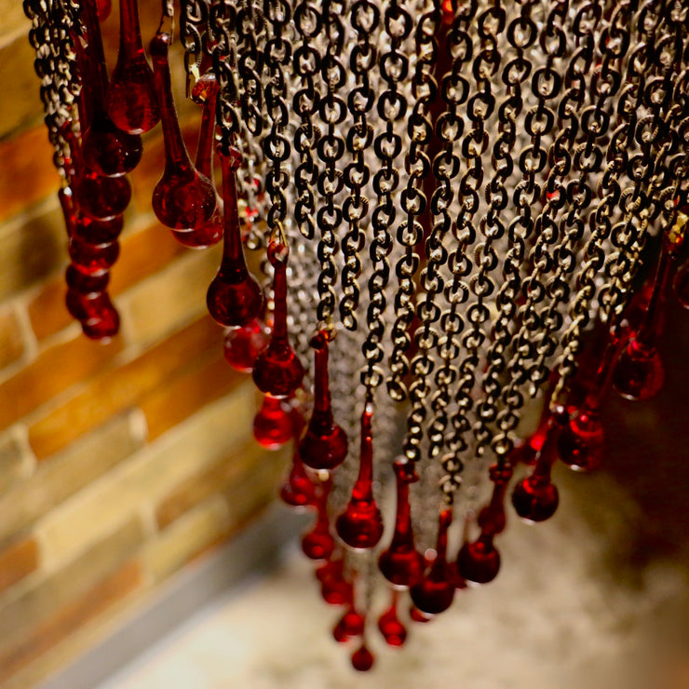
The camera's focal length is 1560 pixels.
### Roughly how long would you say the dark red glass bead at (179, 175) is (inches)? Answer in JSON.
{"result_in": 2.5}

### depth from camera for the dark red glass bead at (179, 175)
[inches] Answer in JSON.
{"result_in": 19.6}

